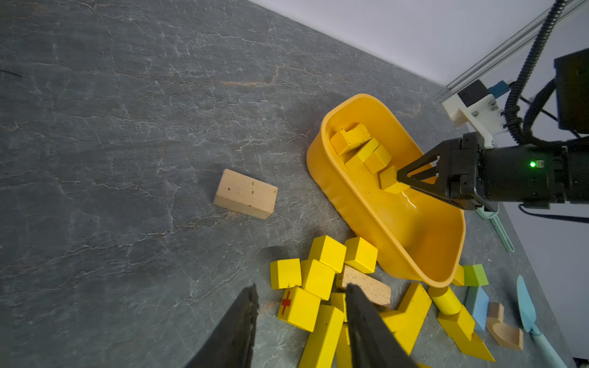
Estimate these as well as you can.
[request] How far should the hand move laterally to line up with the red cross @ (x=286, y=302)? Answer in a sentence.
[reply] Measured left/right from the fingertips, the red cross @ (x=286, y=302) sits 0.4 inches left.
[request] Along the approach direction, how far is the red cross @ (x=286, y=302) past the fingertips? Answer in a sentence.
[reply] In the gripper's forward direction, the gap from the tips to the red cross @ (x=286, y=302) measures 2.8 inches.
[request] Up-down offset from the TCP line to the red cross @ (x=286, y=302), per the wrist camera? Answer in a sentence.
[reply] In the gripper frame, the vertical correction needed to align with the red cross @ (x=286, y=302) is 4.2 inches down.
